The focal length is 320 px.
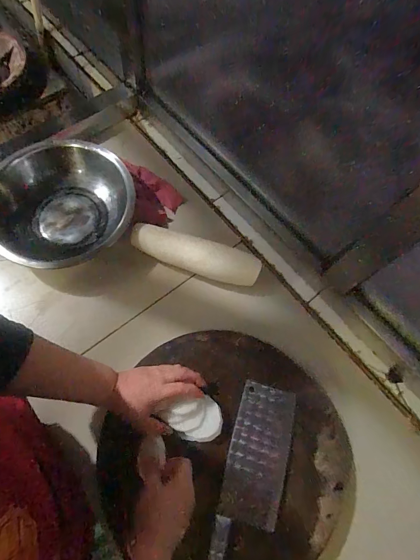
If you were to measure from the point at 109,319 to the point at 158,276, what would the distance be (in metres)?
0.125

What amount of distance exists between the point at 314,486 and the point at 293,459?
4.5 centimetres

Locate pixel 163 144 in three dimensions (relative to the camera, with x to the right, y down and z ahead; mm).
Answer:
(-111, -317, 750)

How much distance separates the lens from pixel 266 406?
536 millimetres

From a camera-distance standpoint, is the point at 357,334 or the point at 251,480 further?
the point at 357,334

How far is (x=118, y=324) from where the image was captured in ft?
1.963

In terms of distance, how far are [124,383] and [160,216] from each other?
0.346 metres

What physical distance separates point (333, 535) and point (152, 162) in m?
0.749

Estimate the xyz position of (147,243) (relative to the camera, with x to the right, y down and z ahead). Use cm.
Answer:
(-12.4, -7.2, 61.8)

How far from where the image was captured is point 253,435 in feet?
1.688

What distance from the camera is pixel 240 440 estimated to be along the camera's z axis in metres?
0.508

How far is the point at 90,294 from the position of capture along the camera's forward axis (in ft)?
2.001

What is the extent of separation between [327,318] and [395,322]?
0.113 meters

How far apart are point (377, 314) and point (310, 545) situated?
38.9cm

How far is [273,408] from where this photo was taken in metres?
0.536

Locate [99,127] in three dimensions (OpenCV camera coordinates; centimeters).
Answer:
(-26.5, -36.1, 74.6)

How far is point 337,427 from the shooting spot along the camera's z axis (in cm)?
52.7

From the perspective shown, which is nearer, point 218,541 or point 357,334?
point 218,541

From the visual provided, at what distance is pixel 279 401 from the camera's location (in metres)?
0.541

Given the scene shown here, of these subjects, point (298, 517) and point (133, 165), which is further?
point (133, 165)

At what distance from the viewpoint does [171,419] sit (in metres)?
0.483

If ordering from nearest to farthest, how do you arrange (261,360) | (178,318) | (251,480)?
1. (251,480)
2. (261,360)
3. (178,318)

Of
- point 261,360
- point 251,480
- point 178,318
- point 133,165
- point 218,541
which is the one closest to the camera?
point 218,541
